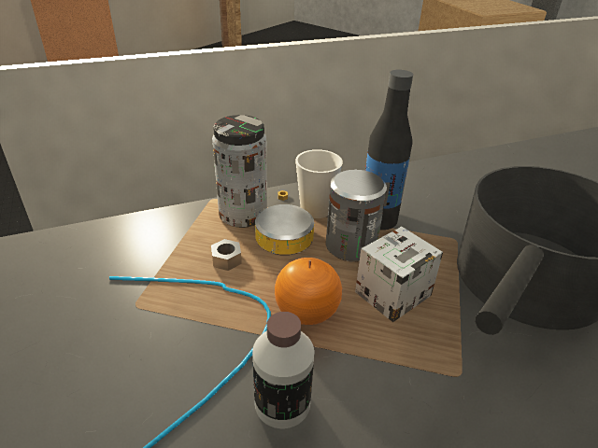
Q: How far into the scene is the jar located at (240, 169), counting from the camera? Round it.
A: Close to 65cm.
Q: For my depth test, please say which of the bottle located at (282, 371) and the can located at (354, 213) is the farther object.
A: Farther: the can
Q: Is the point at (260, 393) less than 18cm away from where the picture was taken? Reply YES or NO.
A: NO
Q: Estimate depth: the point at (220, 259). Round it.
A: Maybe 63cm.
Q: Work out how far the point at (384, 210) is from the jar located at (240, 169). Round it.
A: 22cm
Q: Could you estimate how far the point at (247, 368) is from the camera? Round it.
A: Its depth is about 52cm.
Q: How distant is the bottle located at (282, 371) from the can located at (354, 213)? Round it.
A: 26cm or so.
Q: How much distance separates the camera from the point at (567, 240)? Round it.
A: Roughly 69cm.
